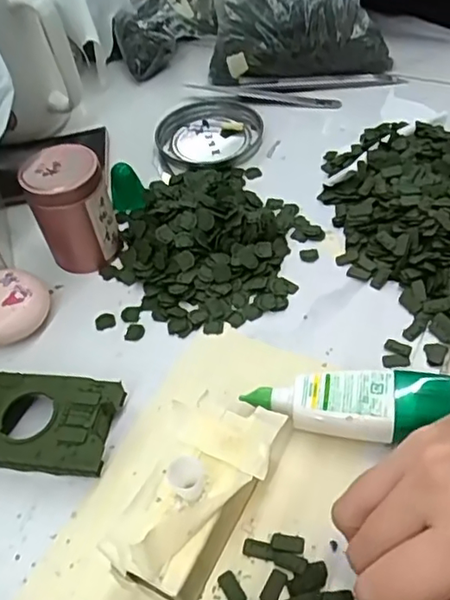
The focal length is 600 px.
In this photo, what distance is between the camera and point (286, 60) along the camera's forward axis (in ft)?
1.59

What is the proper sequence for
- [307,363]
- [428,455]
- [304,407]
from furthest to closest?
1. [307,363]
2. [304,407]
3. [428,455]

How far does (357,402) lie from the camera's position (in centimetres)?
27.3

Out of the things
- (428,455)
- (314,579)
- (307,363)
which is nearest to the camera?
(428,455)

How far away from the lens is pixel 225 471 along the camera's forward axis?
0.25 meters

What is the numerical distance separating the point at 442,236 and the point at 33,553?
0.894ft

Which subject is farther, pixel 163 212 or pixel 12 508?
pixel 163 212

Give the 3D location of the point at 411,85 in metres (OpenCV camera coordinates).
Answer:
(0.152, -0.175, 0.489)

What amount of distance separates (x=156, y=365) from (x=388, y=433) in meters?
0.13

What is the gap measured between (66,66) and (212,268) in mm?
195

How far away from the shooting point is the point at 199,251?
0.37 meters

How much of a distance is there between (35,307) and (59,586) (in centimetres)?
15.3

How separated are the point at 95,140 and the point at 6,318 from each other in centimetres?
18.2

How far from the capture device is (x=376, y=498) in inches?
8.59

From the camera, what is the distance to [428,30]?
1.757 feet

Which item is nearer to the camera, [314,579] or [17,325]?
[314,579]

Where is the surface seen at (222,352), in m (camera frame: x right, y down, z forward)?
(-0.001, 0.029, 0.330)

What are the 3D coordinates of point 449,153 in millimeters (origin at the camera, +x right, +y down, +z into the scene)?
(150, -98, 397)

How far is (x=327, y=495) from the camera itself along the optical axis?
268 millimetres

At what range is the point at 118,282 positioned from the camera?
1.223 feet

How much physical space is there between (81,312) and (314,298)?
0.14m

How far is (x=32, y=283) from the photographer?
0.36 m

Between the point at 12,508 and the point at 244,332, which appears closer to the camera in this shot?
the point at 12,508
